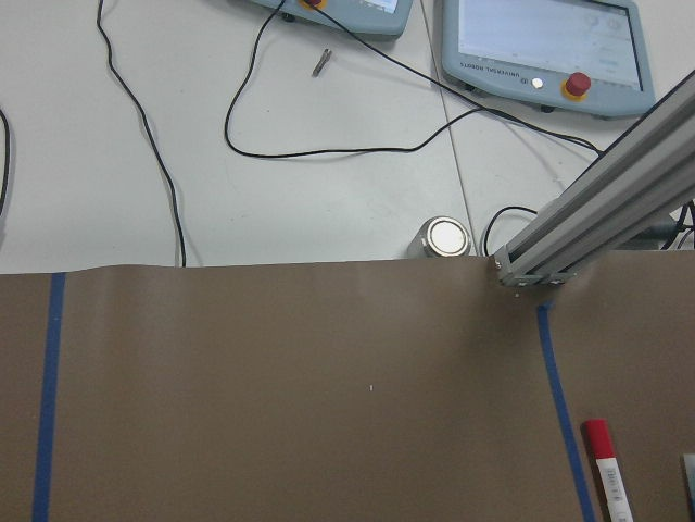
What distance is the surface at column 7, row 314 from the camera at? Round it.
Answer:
37 centimeters
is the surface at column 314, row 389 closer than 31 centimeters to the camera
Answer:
no
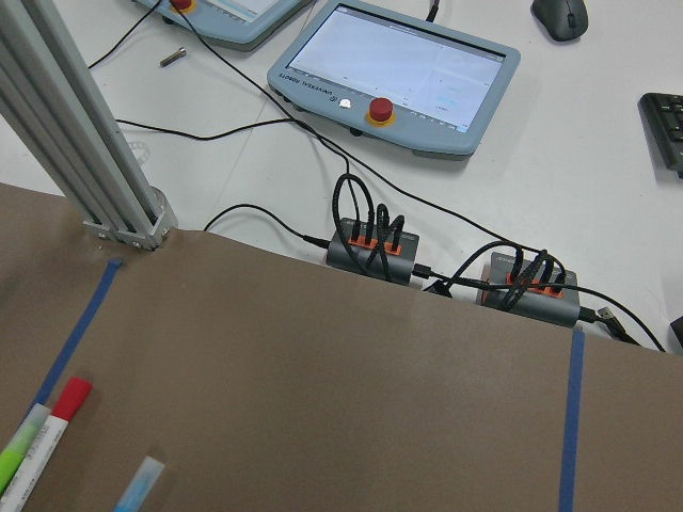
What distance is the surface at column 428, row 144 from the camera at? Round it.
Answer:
61 centimeters
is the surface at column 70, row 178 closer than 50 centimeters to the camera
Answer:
yes
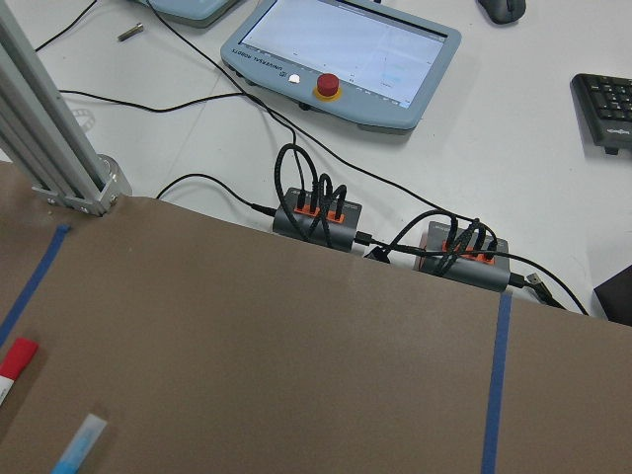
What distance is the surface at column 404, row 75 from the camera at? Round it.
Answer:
63 centimeters
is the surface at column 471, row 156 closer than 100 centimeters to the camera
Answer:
yes
